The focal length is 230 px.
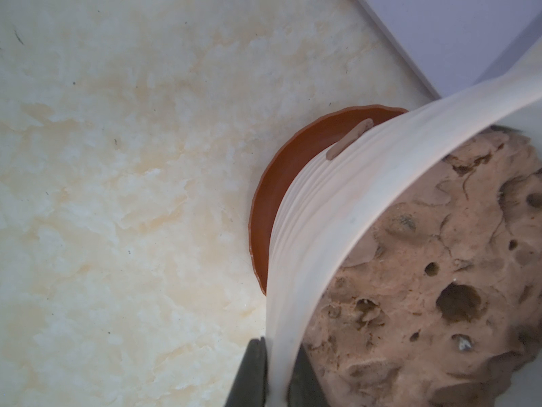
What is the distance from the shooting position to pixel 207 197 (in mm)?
222

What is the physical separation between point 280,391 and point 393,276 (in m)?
0.08

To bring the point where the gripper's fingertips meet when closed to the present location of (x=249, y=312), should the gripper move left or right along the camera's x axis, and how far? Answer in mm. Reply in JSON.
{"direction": "left", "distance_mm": 22}

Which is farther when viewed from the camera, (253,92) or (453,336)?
(253,92)

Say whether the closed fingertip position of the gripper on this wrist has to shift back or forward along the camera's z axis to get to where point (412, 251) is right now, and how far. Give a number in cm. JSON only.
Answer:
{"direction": "forward", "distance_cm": 2.3}

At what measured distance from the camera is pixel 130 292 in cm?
23.6

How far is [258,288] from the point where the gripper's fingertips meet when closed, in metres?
0.15

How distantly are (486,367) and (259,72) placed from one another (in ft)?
0.82

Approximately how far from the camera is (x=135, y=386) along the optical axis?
25.9 centimetres

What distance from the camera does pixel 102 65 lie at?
19.8 centimetres

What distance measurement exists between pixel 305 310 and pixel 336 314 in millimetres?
68

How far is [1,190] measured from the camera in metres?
0.21

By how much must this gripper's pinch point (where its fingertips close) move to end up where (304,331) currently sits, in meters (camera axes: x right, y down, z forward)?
(0.012, -0.018, -0.025)

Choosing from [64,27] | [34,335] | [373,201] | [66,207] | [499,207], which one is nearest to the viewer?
[373,201]

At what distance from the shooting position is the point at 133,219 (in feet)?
0.73

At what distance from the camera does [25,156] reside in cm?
20.7

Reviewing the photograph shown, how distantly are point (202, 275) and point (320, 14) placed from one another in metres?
0.25

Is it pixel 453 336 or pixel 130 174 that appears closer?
pixel 453 336

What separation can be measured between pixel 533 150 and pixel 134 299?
0.32 m

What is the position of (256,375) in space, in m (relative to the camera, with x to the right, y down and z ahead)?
(-0.004, 0.049, 0.068)

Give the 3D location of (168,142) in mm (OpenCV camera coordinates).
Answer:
(-95, -52, 211)

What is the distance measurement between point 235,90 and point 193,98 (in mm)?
38

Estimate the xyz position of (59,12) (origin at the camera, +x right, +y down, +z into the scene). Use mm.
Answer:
(-173, -146, 190)

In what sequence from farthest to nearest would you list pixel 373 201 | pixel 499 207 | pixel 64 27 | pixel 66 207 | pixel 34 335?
pixel 34 335, pixel 66 207, pixel 64 27, pixel 499 207, pixel 373 201

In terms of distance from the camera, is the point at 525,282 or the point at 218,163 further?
the point at 218,163

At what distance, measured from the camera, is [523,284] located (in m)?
0.12

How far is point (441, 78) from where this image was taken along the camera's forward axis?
0.688 feet
